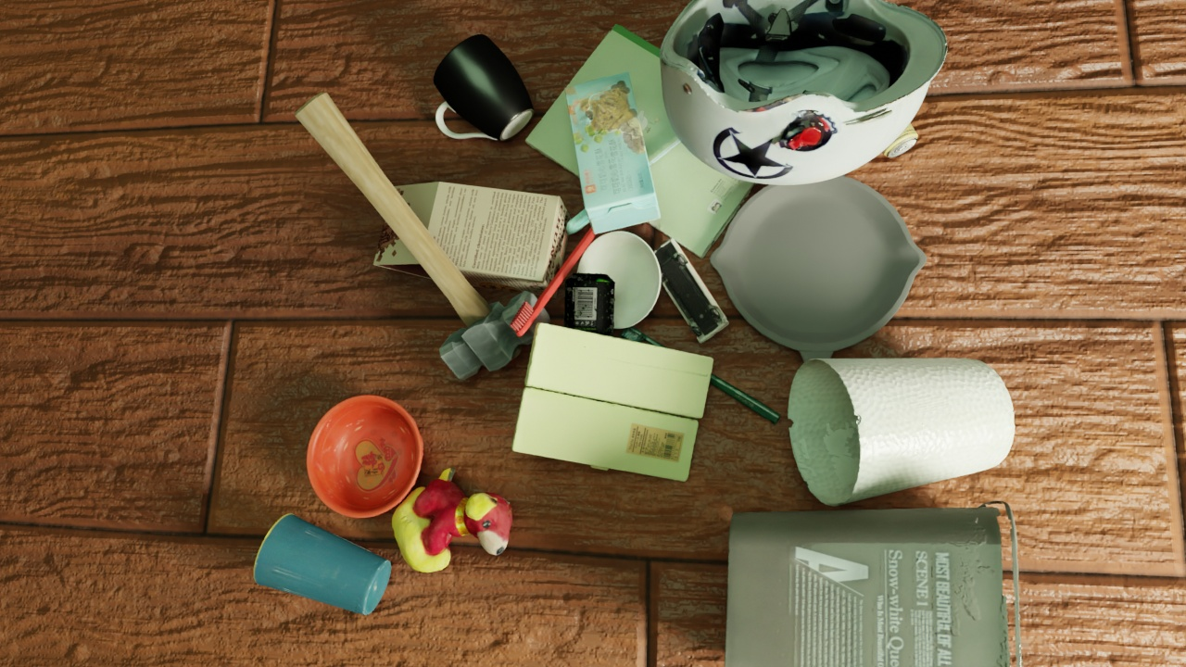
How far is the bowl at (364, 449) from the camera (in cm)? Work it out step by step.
Edge pixels: (364, 395), (364, 518)
Actual size: about 13.3 cm
Size in pixels = 518 - 395 = 123 px
Focal length: about 850 px
Depth = focal length * actual size / size in pixels = 850 * 13.3 / 123 = 91.9 cm
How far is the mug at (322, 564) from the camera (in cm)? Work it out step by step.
Edge pixels: (261, 543), (387, 586)
Actual size: about 13.9 cm
Size in pixels = sqrt((387 - 261)^2 + (586 - 543)^2) = 133 px
Depth = focal length * actual size / size in pixels = 850 * 13.9 / 133 = 88.8 cm
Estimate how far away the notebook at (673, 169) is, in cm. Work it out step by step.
Edge pixels: (569, 82), (743, 202)
Actual size: about 23.9 cm
Size in pixels = sqrt((743 - 569)^2 + (202 - 82)^2) = 211 px
Depth = focal length * actual size / size in pixels = 850 * 23.9 / 211 = 96.3 cm
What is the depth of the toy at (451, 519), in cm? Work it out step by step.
Edge pixels: (391, 520), (512, 520)
Actual size: about 12.7 cm
Size in pixels = 512 - 391 = 121 px
Depth = focal length * actual size / size in pixels = 850 * 12.7 / 121 = 89.2 cm
